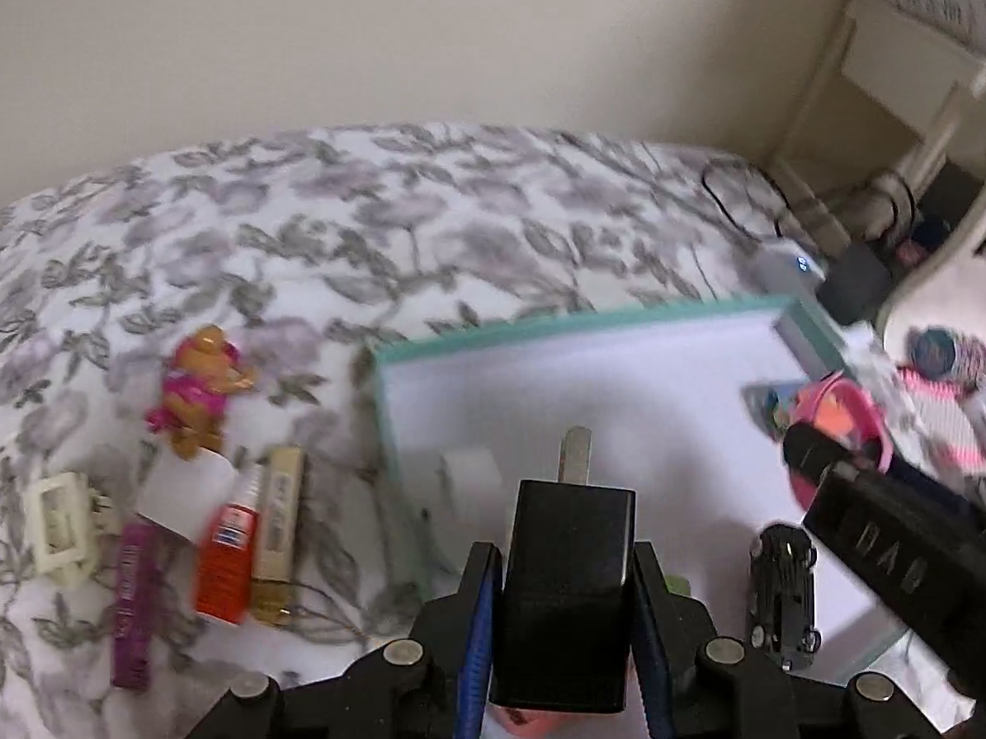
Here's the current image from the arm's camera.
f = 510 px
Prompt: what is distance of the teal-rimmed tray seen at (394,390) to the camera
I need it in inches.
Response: 10 inches

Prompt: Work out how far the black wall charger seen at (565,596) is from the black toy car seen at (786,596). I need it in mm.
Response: 159 millimeters

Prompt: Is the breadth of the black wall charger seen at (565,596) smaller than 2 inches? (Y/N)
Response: Y

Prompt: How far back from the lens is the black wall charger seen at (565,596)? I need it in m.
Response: 0.10 meters

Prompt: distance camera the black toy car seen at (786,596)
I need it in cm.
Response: 21 centimeters

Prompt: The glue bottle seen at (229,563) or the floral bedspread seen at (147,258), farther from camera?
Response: the floral bedspread

